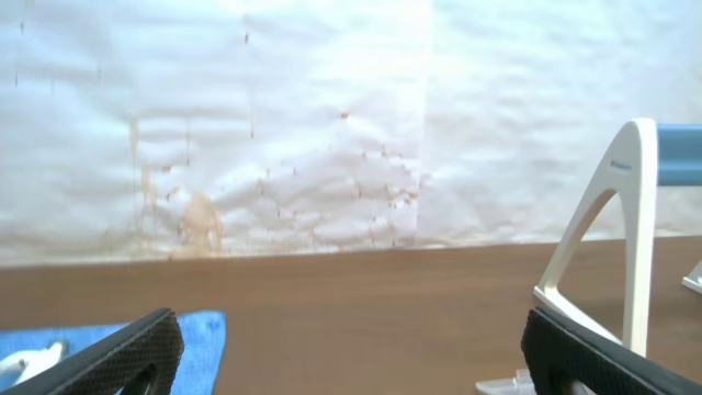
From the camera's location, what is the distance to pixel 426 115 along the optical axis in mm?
647

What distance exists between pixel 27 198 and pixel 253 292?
40.1cm

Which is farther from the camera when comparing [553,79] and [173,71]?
[553,79]

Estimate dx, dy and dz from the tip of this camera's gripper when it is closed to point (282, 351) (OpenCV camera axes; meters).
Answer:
(-0.072, 0.145, 0.323)

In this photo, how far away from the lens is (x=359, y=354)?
41.8cm

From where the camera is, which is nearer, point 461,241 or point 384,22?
point 384,22

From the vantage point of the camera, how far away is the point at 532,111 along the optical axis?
68.6cm

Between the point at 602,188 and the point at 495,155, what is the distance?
271mm

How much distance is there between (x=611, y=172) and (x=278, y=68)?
49.5 cm

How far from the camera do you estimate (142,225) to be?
1.998ft

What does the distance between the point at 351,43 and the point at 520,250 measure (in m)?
0.515

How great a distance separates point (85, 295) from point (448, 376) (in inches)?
19.95

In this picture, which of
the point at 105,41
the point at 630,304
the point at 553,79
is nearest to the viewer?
the point at 630,304

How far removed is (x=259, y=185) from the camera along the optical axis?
2.058ft

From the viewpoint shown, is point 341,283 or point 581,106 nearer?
point 341,283

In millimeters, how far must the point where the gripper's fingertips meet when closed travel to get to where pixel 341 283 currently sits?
484

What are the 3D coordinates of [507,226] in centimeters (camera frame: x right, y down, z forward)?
(34.0, 5.8, 73.5)

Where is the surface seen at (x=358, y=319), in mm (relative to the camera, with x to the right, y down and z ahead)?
(20, 164, 483)

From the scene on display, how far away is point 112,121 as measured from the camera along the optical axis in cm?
56.4

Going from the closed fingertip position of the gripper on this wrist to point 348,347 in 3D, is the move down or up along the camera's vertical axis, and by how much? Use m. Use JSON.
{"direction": "down", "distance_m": 0.144}

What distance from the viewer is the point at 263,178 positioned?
62.5cm

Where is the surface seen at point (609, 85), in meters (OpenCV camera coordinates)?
(0.531, -0.227, 0.703)

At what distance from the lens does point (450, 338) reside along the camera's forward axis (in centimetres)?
45.2

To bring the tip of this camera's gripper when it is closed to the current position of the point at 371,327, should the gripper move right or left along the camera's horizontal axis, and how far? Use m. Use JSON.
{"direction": "right", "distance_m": 0.037}

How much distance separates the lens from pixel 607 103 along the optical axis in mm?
712

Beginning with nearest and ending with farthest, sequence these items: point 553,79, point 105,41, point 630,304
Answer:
point 630,304
point 105,41
point 553,79

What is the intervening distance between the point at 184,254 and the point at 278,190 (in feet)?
0.662
